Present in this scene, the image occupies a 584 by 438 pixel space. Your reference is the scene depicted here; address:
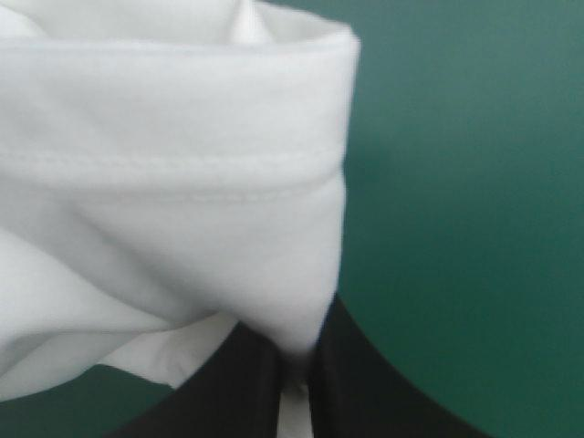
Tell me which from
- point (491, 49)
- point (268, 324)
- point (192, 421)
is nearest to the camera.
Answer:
point (192, 421)

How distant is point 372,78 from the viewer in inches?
6.27

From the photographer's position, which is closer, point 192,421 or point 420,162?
point 192,421

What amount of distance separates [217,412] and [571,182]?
16.5cm

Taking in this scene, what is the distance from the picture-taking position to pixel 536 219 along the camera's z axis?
0.18 metres

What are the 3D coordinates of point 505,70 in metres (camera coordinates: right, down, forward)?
(0.076, -0.045, 0.161)

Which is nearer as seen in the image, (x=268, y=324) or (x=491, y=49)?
(x=268, y=324)

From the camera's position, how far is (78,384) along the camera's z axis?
0.19 metres

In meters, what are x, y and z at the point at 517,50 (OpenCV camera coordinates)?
(0.079, -0.052, 0.159)

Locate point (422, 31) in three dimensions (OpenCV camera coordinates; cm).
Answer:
(4.5, -5.7, 15.6)

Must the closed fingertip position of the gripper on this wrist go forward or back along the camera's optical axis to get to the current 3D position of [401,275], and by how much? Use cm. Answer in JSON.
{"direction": "forward", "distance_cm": 6.3}

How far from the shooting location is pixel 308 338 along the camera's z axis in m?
0.10

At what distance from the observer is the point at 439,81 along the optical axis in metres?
0.16

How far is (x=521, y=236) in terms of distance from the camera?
0.18 meters

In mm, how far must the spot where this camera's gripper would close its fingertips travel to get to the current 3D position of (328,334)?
32

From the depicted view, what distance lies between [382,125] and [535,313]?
0.346 feet

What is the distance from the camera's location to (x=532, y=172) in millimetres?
173

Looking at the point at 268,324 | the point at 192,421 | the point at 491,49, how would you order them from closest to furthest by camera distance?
the point at 192,421, the point at 268,324, the point at 491,49

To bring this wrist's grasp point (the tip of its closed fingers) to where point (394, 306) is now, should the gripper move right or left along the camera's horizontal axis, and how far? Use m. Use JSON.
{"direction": "right", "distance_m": 0.042}

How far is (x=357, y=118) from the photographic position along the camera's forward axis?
163 millimetres

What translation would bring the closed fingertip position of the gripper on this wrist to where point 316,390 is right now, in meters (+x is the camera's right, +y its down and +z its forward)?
(0.004, 0.007, -0.031)

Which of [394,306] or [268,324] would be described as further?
[394,306]

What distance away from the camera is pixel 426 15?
15.4 centimetres

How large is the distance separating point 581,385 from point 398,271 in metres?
0.10

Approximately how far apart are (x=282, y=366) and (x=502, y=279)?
12.3 cm

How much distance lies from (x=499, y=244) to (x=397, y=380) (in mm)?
125
